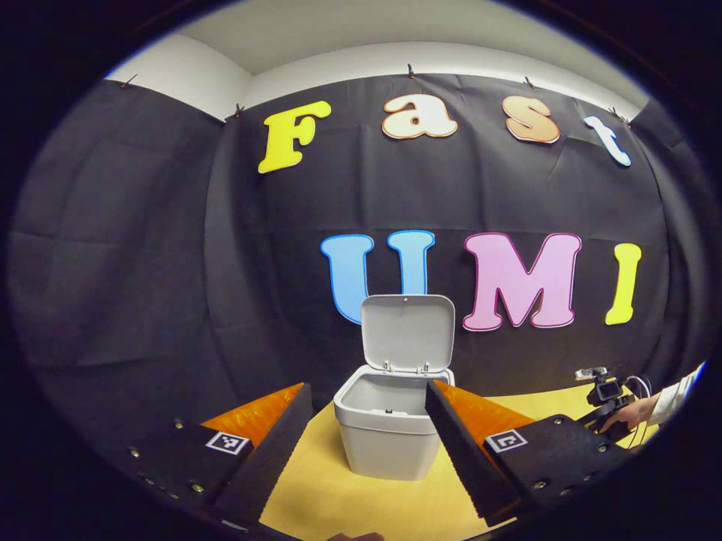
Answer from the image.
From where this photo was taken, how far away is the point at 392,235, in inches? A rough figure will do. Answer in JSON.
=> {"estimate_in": 27}
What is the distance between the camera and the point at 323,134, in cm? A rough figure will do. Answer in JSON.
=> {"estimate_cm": 71}
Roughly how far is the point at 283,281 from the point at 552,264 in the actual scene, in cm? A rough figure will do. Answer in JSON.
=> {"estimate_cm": 87}
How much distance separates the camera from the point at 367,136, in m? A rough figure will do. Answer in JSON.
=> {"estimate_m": 0.67}
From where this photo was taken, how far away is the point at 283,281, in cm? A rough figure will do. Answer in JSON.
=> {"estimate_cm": 81}
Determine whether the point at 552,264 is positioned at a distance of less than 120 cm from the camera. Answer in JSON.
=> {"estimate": true}
